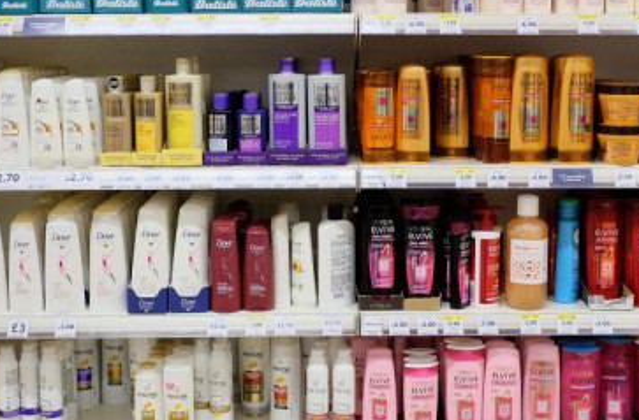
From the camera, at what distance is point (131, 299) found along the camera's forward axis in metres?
3.04

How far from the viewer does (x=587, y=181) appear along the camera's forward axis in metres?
2.93

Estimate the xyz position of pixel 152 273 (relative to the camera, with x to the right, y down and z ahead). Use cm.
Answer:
(-51, 19, 303)

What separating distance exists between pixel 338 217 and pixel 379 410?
1.99 feet

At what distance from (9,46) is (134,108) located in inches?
29.9

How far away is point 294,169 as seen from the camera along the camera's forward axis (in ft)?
9.75

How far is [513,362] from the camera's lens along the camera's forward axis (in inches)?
119

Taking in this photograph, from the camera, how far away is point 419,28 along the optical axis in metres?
2.88

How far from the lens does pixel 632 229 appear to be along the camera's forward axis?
10.1 ft

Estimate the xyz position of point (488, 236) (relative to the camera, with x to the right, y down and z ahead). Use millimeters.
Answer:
(522, 81, 3023)

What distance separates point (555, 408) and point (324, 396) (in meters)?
0.72

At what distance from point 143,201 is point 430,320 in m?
1.10

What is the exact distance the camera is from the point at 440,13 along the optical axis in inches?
118

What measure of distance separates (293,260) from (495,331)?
0.66 meters

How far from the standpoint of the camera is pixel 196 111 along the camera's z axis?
300 cm

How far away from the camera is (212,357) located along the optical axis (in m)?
3.14

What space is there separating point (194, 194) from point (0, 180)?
0.64 m

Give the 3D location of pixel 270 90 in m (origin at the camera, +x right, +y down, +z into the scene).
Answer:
(-0.16, -0.39, 3.18)
